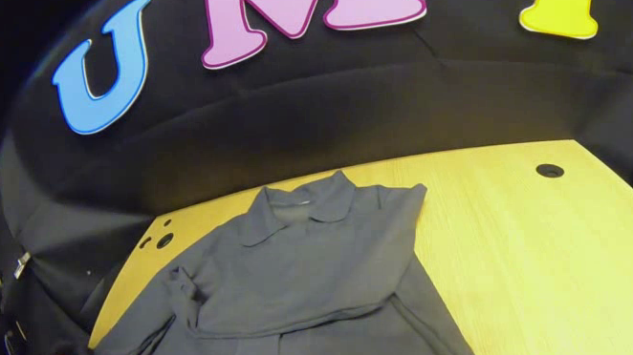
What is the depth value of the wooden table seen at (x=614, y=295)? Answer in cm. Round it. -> 19 centimeters or so.
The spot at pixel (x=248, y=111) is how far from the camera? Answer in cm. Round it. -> 57 centimeters from the camera.
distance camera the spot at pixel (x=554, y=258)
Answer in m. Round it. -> Estimated at 0.28 meters.
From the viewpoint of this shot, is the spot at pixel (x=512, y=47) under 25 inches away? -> yes
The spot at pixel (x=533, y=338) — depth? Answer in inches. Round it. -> I'd estimate 8 inches.
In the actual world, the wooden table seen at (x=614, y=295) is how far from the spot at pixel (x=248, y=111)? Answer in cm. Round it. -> approx 65 centimeters
